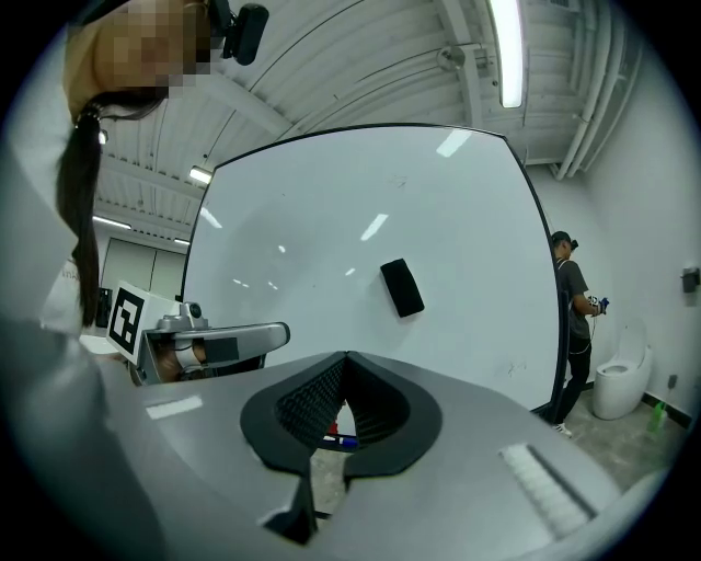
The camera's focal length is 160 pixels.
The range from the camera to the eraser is 0.306 m.
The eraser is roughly 0.054 m across.
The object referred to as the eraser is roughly 0.109 m long.
